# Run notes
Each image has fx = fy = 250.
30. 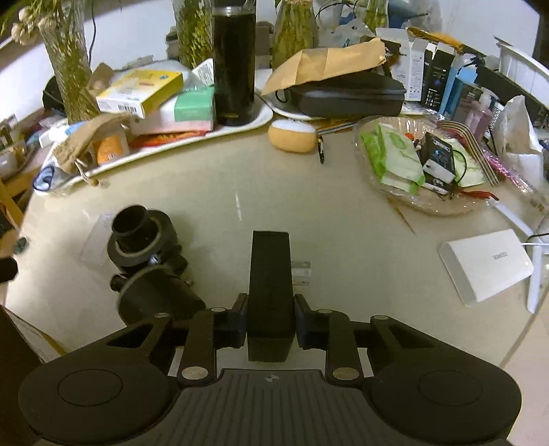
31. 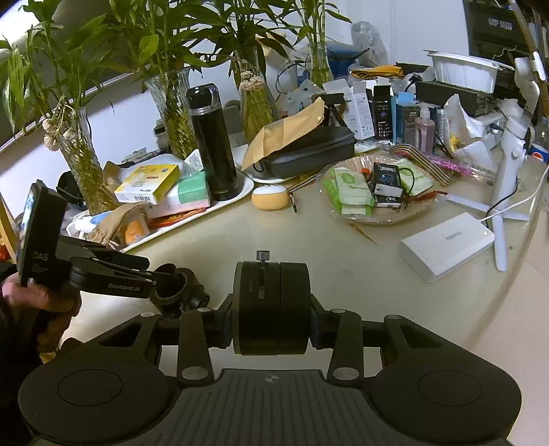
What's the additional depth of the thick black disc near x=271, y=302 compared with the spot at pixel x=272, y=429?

about 65 mm

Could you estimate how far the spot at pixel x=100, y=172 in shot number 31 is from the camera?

about 510 mm

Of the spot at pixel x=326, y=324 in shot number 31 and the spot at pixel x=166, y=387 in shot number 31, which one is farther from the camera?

the spot at pixel x=326, y=324 in shot number 31

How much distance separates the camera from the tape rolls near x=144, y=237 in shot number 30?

about 211 mm

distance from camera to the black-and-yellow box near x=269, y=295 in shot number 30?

about 127 mm

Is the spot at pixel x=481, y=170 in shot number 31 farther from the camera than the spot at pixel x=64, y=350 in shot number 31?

yep

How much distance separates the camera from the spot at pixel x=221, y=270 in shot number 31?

about 376 mm

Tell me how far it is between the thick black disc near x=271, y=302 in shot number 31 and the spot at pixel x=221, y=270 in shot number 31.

about 282 mm

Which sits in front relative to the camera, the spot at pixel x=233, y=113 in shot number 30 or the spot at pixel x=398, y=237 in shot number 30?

the spot at pixel x=398, y=237 in shot number 30

